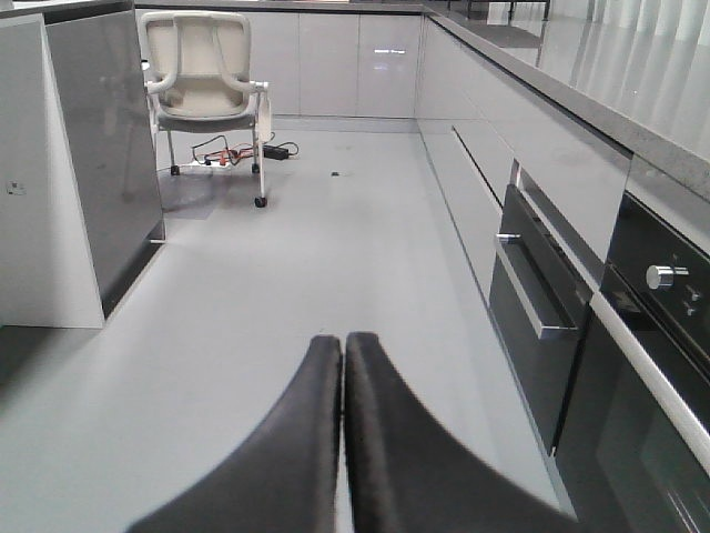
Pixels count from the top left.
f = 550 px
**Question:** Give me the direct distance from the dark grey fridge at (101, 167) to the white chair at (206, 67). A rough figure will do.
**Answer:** 85 cm.

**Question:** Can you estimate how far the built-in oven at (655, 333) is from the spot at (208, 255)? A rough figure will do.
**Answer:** 168 cm.

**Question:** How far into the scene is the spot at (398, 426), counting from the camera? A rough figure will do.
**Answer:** 8 cm.

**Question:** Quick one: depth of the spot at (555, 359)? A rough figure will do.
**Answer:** 106 cm.

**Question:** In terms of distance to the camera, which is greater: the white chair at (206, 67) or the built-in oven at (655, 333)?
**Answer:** The white chair.

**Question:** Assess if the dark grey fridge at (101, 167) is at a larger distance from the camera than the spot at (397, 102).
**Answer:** Nope.

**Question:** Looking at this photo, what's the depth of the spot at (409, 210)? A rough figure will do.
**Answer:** 258 cm.

